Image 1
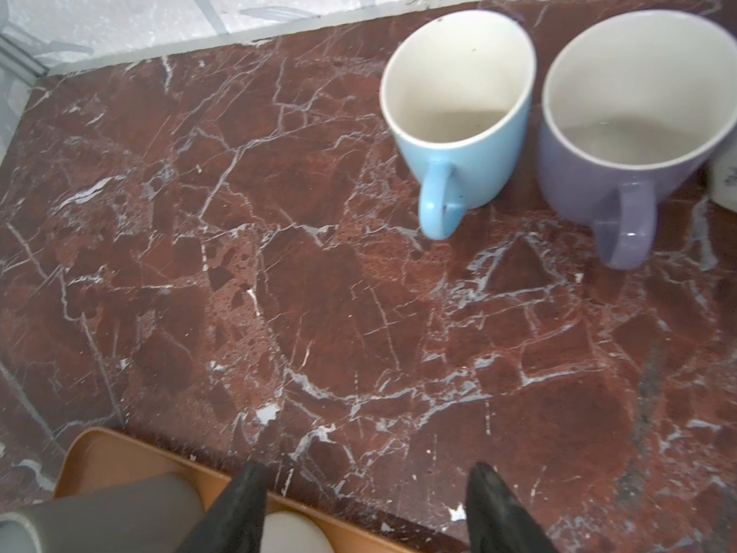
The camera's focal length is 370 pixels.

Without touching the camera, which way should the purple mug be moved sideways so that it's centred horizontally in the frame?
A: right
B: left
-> B
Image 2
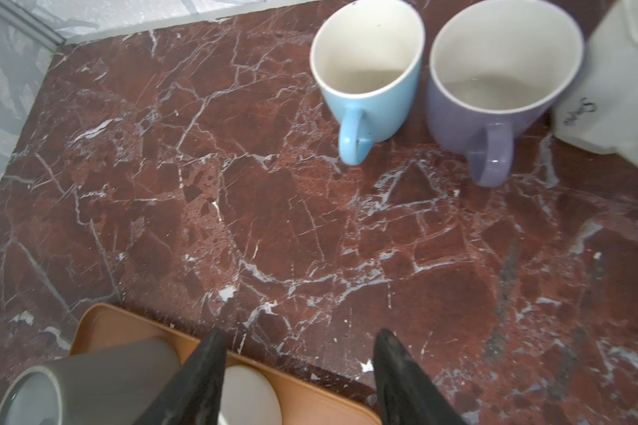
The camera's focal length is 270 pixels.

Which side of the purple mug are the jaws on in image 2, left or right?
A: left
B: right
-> A
